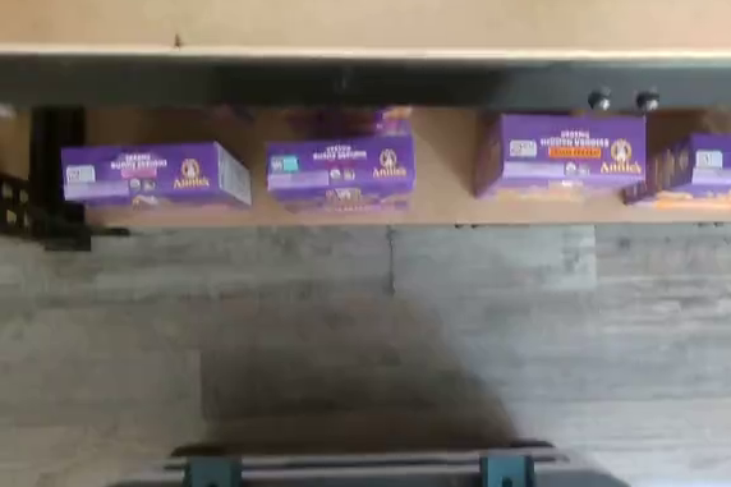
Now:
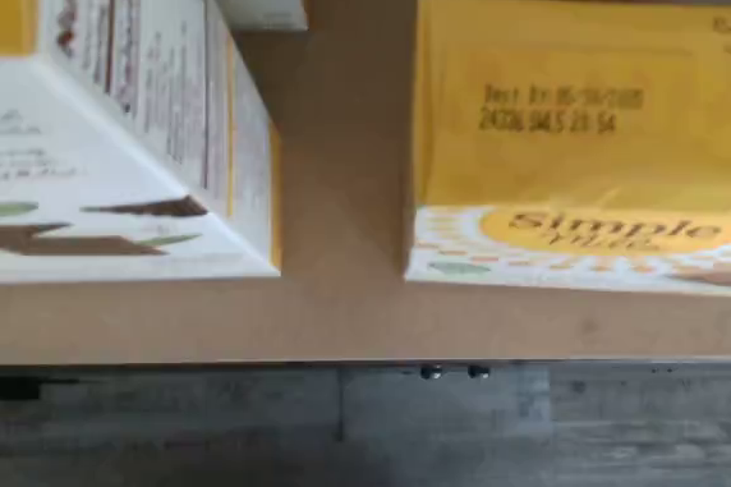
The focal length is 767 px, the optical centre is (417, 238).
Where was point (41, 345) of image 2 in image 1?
[244, 31]
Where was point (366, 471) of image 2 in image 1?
[415, 322]
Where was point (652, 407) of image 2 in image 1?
[696, 263]
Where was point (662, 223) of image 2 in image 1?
out of view
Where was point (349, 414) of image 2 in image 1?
[398, 269]
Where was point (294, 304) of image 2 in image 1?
out of view
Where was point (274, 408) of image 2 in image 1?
[324, 262]
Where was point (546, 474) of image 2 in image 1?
[590, 327]
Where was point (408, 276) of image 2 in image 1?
out of view
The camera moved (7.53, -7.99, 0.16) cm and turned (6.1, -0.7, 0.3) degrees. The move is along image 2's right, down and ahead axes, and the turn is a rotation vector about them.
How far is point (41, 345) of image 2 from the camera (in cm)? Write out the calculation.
Match in image 1: (244, 31)
Lens distortion: small
Without the rotation = (244, 31) rotated by (-6.1, 0.7, -0.3) degrees = (257, 118)
Disparity in y = 118 - 345 = -227 px
Pixels from centre = 118 - 238 = -120 px
Depth = (focal length * move down - pixels from centre * move ahead) / disparity = (767 * (-7.99) - (-120) * 0.16) / (-227) = (-6128.33 - (-19.2)) / (-227) = -6109.13 / (-227) = 26.9 cm
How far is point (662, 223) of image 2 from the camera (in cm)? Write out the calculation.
Match in image 1: out of view, so can't triangulate
Depth ≈ 15.7 cm
